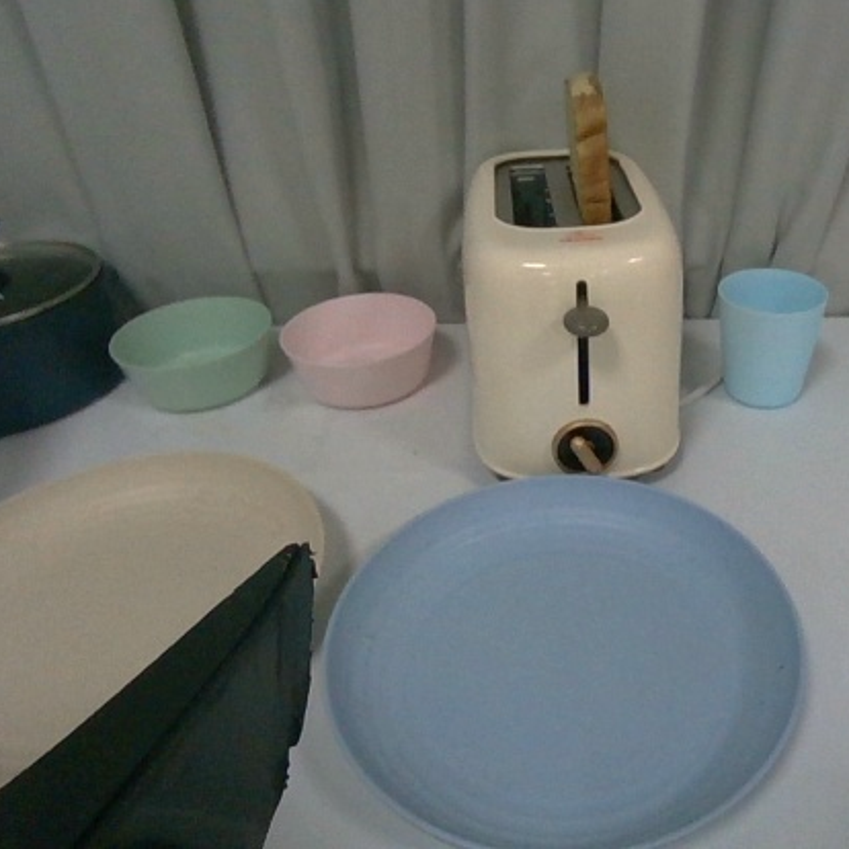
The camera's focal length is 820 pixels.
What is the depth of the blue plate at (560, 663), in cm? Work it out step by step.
Physical size ≈ 22.7 cm
Edge pixels: (325, 662), (800, 662)
Size in pixels = 800 − 325 = 475 px
Distance = focal length × physical size ÷ size in pixels = 820 × 22.7 ÷ 475 = 39.2 cm
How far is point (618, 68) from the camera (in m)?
0.58
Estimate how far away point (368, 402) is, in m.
0.62
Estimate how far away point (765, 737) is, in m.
0.35
